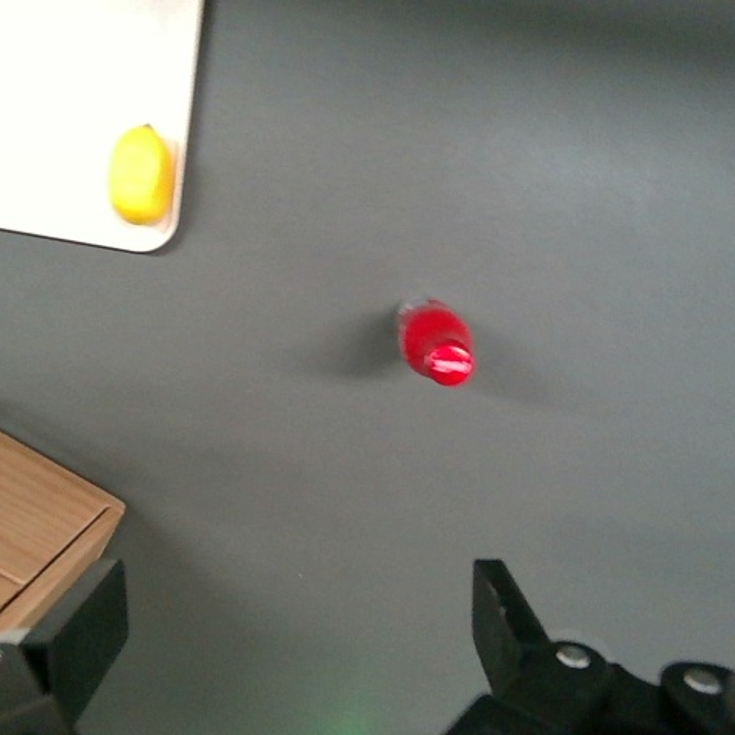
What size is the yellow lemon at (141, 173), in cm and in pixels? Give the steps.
True size ≈ 8.0 cm
Opposite edges: (141, 126), (141, 224)
Size in pixels = 224 − 126 = 98 px
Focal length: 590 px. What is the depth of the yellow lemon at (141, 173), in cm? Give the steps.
Depth = focal length × true size ÷ size in pixels = 590 × 8.0 ÷ 98 = 48.2 cm
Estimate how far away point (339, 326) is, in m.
0.558
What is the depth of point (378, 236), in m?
0.539
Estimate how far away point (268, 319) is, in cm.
55.9
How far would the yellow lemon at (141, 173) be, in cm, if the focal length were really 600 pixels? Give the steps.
Depth = focal length × true size ÷ size in pixels = 600 × 8.0 ÷ 98 = 49.0 cm
